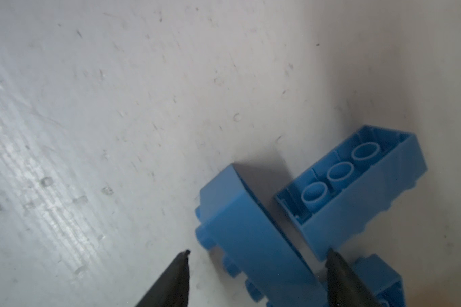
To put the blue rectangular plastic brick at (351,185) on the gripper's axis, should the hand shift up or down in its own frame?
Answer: Up
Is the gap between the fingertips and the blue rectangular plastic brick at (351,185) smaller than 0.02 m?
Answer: No
